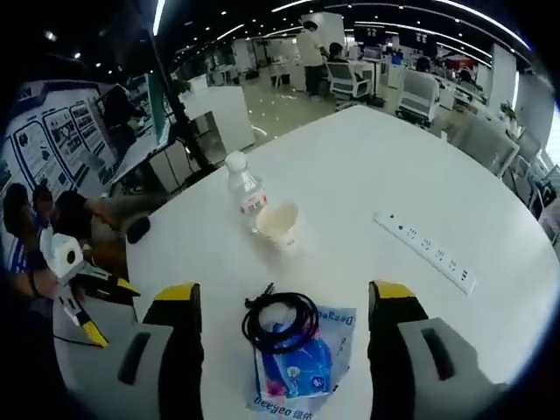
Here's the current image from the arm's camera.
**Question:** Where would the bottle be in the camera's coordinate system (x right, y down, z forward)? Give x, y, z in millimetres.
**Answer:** (-65, -35, 294)

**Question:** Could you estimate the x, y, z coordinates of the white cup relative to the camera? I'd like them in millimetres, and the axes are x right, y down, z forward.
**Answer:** (-14, 24, 298)

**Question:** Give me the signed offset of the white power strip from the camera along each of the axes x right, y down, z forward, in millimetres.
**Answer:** (320, 107, 270)

